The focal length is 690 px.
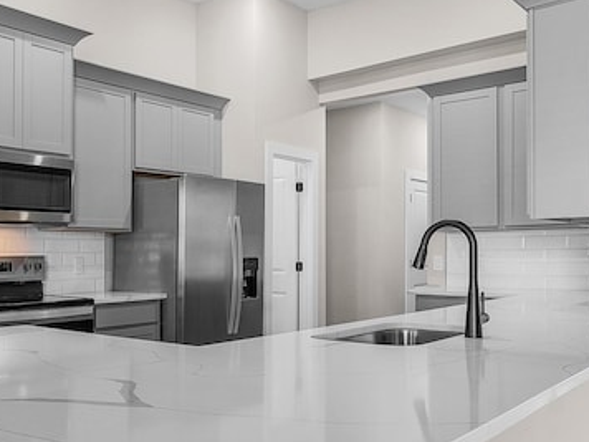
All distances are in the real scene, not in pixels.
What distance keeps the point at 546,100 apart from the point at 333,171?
3.84 meters

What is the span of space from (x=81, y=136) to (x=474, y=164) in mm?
2807

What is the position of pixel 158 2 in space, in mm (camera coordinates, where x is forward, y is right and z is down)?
(5556, -1104, -1753)

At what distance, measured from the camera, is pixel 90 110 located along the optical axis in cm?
452

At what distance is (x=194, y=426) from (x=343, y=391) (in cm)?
38

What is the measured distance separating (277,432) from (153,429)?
18 centimetres

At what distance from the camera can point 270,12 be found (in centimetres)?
566

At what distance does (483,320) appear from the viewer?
261 centimetres

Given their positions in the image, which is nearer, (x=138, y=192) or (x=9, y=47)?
(x=9, y=47)

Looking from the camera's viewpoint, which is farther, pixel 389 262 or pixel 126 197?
pixel 389 262

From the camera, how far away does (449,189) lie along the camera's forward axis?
5.34m

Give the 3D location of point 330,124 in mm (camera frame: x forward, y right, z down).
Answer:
(7700, 372, -1042)

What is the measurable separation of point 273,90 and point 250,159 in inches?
24.4

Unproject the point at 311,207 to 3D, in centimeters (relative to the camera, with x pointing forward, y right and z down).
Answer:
(602, 14, -11)

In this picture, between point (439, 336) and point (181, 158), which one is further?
point (181, 158)

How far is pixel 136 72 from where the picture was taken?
5324 millimetres

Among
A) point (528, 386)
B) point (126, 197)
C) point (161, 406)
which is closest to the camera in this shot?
point (161, 406)

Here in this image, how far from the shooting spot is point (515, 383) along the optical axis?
56.4 inches

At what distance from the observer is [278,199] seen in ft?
19.6

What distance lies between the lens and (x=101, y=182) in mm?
4576

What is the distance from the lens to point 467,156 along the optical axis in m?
5.26

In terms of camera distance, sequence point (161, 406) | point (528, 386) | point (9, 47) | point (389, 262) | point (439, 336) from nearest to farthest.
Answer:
point (161, 406) < point (528, 386) < point (439, 336) < point (9, 47) < point (389, 262)

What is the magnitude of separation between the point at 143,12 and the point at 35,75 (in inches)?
64.5
